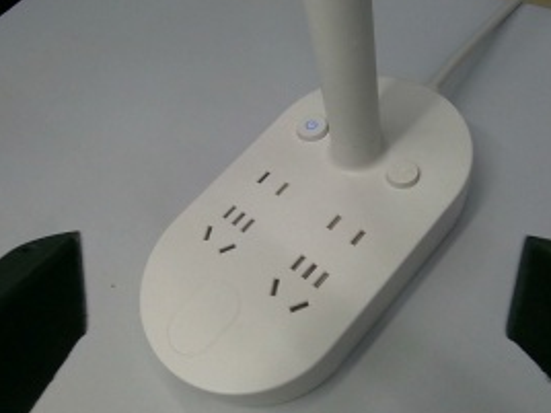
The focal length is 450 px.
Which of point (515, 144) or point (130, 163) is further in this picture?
point (130, 163)

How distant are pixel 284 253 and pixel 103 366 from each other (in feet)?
0.368

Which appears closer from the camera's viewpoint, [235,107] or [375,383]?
[375,383]

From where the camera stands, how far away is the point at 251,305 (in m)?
0.186

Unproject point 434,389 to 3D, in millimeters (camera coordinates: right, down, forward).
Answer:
(63, 73, 181)

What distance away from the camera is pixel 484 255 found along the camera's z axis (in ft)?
0.670

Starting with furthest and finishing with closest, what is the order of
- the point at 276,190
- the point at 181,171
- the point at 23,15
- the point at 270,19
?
1. the point at 23,15
2. the point at 270,19
3. the point at 181,171
4. the point at 276,190

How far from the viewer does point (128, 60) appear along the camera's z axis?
35.2 cm

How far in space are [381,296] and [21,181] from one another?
10.42 inches

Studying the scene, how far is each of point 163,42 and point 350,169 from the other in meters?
0.223

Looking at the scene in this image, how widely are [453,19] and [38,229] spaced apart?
29.6 centimetres

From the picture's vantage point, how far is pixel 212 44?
33.5 centimetres

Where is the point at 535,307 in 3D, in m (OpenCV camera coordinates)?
(0.049, 0.019, 0.087)

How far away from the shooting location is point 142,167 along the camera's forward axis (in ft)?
0.941

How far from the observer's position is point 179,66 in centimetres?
33.1

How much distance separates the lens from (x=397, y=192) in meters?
0.198

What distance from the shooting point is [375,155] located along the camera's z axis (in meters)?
0.203

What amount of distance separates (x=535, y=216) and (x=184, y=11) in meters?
0.302

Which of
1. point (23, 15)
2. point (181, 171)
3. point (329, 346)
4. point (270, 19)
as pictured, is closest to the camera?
point (329, 346)

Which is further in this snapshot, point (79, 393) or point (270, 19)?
point (270, 19)

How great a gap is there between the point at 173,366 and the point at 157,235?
94 millimetres

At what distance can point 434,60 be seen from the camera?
272 millimetres

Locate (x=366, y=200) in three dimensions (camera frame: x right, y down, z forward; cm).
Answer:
(4.0, -0.3, 19.9)
